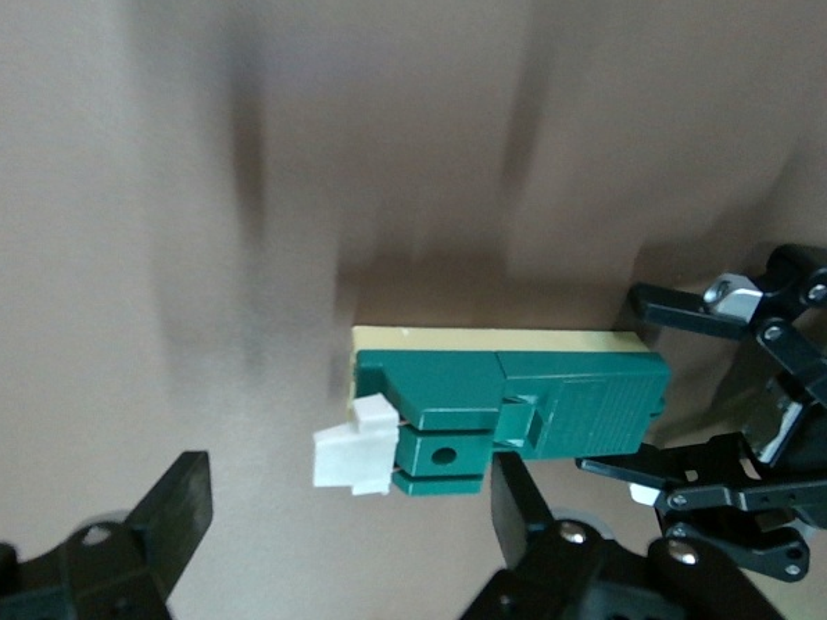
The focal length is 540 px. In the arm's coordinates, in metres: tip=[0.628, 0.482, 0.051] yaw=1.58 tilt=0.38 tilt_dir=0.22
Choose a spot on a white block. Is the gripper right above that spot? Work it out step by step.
White block: at (357, 450)
Spot straight below the gripper: (349, 461)
Offset right in the image: about 0.002 m
Offset up in the image: about 0.005 m
Image right, in the arm's axes = (cos(yaw), sin(yaw)) = (cos(1.58), sin(1.58)) = (-0.009, 1.000)
Image up, in the arm's axes = (-sin(yaw), cos(yaw)) = (-1.000, -0.009)
Move = offset right * image right + offset up * image up = 0.002 * (-0.009, 1.000) + 0.005 * (-1.000, -0.009) = (-0.005, 0.002) m
Target = tip + move = (0.628, 0.482) + (-0.005, 0.002) = (0.623, 0.484) m
Distance to move = sqrt((-0.005)^2 + 0.002^2) = 0.005 m
Lined up (within 0.02 m)? 0.005 < 0.02, so yes
